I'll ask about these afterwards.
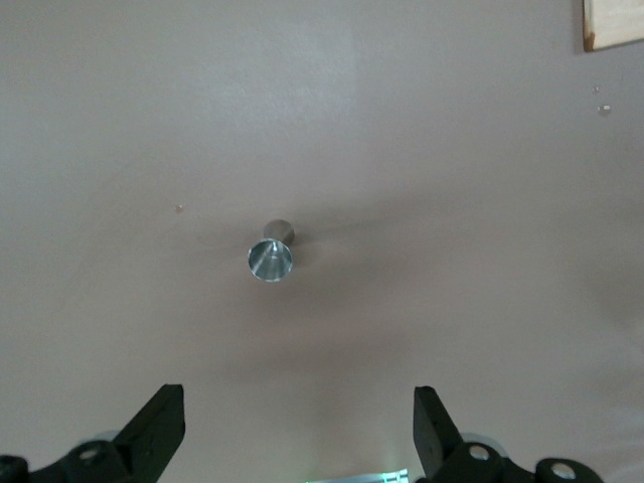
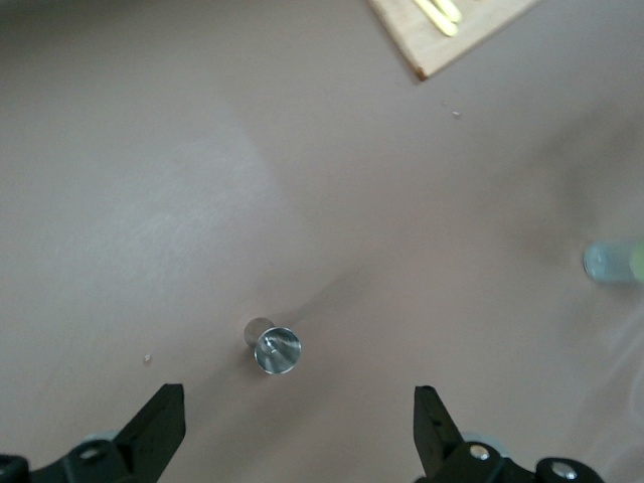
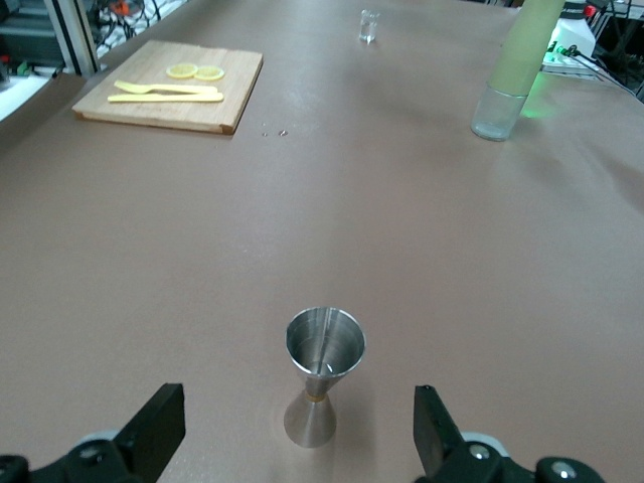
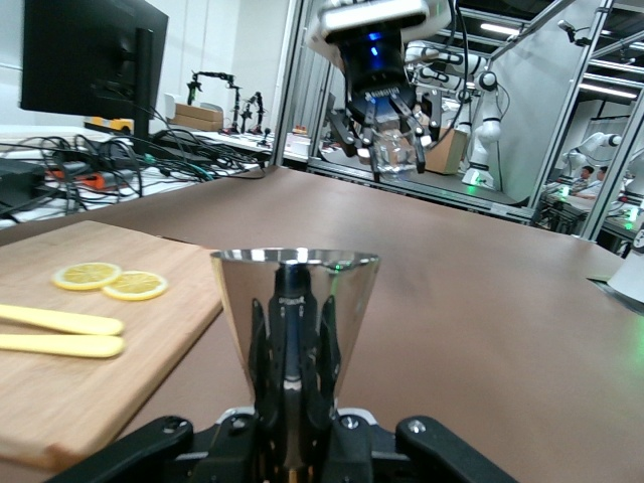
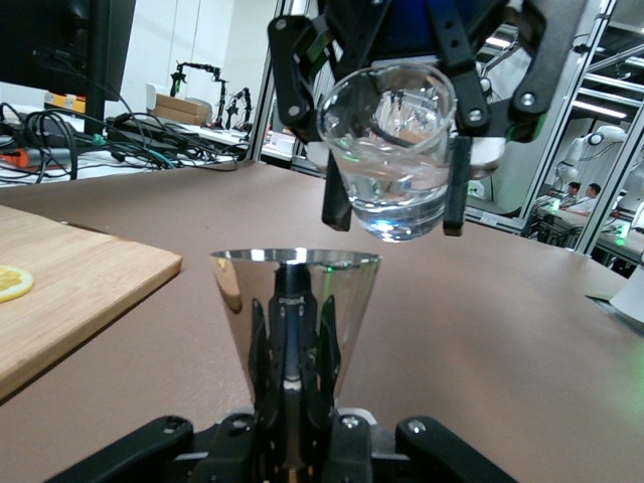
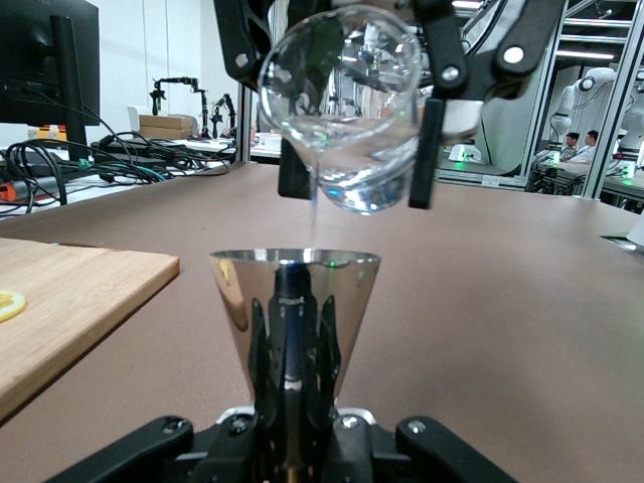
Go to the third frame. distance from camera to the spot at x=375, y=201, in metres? ~0.527 metres
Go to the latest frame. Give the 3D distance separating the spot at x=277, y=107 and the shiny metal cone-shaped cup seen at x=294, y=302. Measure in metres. ~0.086 metres
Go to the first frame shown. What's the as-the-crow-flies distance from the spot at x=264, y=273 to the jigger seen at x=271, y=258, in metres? ~0.018 metres
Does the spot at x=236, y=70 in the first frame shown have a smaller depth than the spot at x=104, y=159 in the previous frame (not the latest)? yes
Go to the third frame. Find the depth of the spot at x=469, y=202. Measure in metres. ~0.548 metres
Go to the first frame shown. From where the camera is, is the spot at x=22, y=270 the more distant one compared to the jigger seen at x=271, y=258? yes
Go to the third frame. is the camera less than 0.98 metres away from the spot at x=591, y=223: yes
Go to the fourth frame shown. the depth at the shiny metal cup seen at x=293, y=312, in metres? ~0.099 metres
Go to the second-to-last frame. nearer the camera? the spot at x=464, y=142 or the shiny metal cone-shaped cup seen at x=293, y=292 the shiny metal cone-shaped cup seen at x=293, y=292
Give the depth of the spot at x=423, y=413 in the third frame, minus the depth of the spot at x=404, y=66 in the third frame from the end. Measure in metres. -0.302 metres
